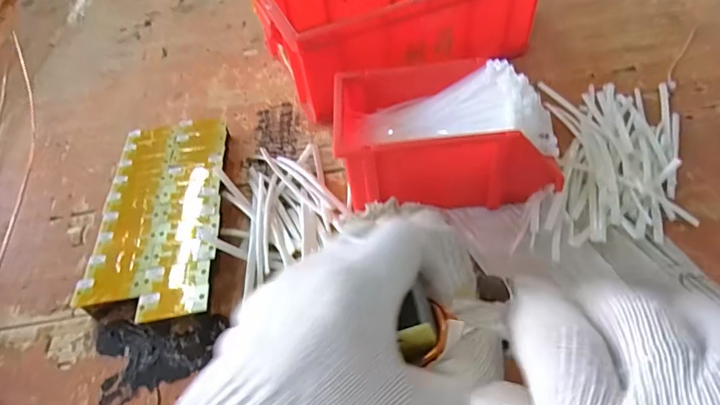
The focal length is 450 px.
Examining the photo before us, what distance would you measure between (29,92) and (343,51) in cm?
60.0

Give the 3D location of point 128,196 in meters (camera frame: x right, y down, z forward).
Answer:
(-0.292, -0.007, 0.573)

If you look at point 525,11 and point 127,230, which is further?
point 525,11

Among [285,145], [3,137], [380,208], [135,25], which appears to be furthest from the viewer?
[135,25]

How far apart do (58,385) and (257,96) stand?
497 millimetres

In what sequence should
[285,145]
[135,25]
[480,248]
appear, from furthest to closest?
[135,25] > [285,145] > [480,248]

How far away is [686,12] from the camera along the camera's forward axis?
0.82 metres

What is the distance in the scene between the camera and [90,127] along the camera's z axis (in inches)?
29.51

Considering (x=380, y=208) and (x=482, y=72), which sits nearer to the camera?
(x=380, y=208)

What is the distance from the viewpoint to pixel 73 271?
548mm

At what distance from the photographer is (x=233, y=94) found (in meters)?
0.78

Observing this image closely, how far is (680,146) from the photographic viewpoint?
0.59m

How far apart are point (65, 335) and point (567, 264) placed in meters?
0.54

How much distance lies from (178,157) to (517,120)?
0.44 metres

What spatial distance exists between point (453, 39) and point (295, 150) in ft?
0.97

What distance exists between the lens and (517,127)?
49.3 centimetres

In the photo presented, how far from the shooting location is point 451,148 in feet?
1.54

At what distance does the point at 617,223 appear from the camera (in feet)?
1.64

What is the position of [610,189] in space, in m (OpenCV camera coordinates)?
(0.286, -0.015, 0.519)

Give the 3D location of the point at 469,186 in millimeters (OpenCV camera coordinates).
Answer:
(124, -18, 516)

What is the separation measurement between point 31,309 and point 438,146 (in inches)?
19.19

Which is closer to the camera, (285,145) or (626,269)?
(626,269)

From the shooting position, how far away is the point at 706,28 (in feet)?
2.54
